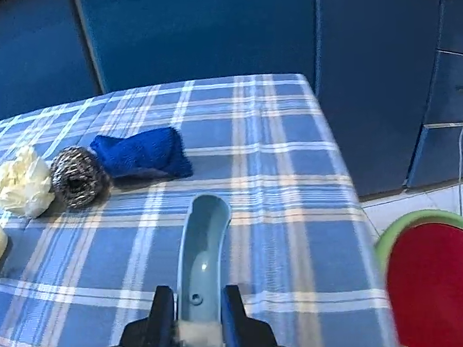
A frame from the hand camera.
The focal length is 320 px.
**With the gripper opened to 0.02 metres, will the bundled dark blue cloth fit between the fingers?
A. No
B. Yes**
A. No

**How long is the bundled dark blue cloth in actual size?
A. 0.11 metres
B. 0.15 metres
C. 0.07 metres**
C. 0.07 metres

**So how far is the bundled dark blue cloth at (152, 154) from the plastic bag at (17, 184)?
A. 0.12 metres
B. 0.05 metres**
A. 0.12 metres

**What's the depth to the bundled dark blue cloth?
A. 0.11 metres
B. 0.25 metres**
B. 0.25 metres

